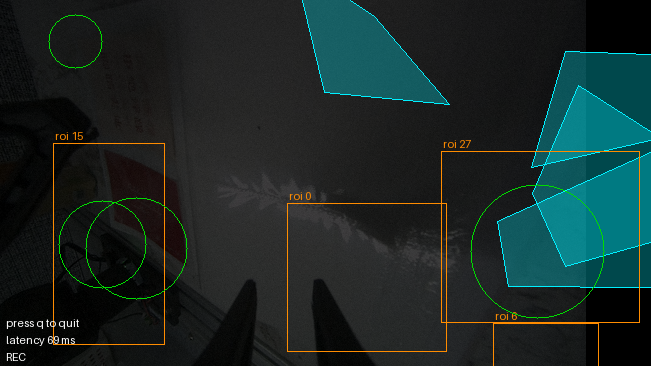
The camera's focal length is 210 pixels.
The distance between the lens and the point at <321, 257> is 140 mm.
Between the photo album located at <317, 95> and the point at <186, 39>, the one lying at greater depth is the point at <186, 39>.
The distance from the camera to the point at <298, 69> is 110 mm.
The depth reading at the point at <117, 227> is 290 mm.
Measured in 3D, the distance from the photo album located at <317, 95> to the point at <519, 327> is 153 mm.
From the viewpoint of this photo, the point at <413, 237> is 114 mm away.
